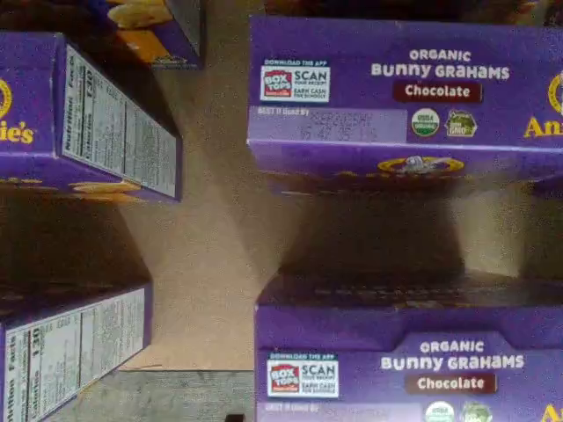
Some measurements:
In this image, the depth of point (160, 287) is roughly 0.388 metres.
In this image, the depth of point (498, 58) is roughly 0.189 metres.
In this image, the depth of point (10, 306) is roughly 0.229 metres.
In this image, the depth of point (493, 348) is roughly 0.181 metres.
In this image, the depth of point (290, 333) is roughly 0.185 metres.
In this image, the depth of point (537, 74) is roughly 0.188 metres.
